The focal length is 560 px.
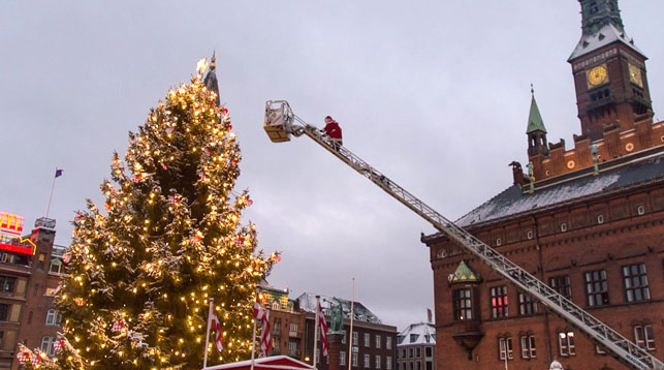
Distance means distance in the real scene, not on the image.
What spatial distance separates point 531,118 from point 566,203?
1360cm

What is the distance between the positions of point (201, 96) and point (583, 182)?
95.8 ft

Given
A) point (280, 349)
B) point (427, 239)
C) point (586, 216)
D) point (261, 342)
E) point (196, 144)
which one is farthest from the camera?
point (280, 349)

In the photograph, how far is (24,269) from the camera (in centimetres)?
5938

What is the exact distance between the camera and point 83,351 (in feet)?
59.9

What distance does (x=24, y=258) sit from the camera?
61.6 metres

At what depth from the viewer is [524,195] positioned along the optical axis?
4464 centimetres

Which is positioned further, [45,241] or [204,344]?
[45,241]

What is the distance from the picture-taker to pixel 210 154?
2185cm

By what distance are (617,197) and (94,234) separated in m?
30.6

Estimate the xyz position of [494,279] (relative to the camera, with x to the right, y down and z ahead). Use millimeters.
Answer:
(12127, 7068, 41406)

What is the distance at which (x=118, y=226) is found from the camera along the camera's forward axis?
19762 mm

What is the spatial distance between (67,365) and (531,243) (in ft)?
104

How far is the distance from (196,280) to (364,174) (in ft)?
33.2

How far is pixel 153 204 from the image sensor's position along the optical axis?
20.3m

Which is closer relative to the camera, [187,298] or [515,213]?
[187,298]

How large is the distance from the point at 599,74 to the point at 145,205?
1860 inches

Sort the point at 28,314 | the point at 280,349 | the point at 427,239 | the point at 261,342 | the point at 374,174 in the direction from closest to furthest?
the point at 261,342, the point at 374,174, the point at 427,239, the point at 28,314, the point at 280,349

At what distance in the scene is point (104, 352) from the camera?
17.9 metres

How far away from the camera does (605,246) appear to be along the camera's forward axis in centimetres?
3527

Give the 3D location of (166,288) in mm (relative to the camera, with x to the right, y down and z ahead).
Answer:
(-5521, 3476, 19183)

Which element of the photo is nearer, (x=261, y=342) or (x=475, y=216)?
(x=261, y=342)

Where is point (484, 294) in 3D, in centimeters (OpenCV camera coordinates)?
(1156, 824, 4192)
